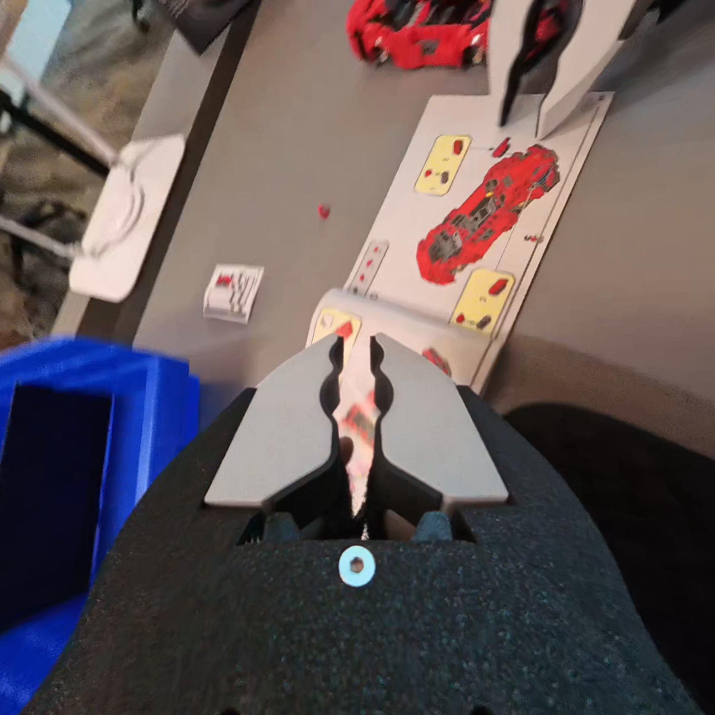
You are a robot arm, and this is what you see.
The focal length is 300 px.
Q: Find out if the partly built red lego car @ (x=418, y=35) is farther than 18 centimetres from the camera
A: yep
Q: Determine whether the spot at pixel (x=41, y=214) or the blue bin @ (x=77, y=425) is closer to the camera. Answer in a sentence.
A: Between the blue bin @ (x=77, y=425) and the spot at pixel (x=41, y=214), the nearer to the camera turns out to be the blue bin @ (x=77, y=425).
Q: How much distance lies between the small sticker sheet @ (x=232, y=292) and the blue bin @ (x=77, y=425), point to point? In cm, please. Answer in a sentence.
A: The distance separating the small sticker sheet @ (x=232, y=292) and the blue bin @ (x=77, y=425) is roughly 19.7 centimetres.
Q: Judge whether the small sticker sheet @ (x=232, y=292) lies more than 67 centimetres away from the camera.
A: nope
